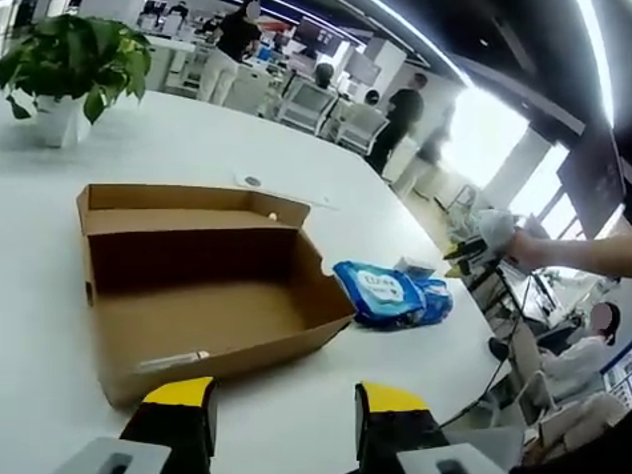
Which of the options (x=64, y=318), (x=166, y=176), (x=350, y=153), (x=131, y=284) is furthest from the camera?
(x=350, y=153)

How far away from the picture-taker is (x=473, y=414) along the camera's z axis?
1.406 metres

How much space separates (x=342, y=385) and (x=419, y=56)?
6.085 meters

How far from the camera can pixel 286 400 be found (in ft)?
0.957

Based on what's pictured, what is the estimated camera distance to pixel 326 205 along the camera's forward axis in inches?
28.65

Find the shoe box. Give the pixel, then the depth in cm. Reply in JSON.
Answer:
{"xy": [200, 293], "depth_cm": 34.2}

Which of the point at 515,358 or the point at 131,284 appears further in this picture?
the point at 515,358

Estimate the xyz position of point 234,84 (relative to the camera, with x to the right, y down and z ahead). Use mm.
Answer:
(-809, -1622, 2555)

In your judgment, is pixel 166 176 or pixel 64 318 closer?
pixel 64 318

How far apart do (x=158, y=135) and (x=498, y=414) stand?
2.318m

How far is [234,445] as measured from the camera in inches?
8.67

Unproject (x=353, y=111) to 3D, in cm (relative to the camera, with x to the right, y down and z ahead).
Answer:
(44.3, -141.5, 292.6)

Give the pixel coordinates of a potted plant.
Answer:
[72,67]

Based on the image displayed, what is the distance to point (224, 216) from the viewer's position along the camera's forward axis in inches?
16.64

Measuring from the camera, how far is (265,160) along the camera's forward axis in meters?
0.769

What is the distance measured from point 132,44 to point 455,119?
17.187 ft

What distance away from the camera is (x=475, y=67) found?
3463 mm

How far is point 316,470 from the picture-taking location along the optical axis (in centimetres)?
23.4

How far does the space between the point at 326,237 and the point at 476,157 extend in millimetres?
4638
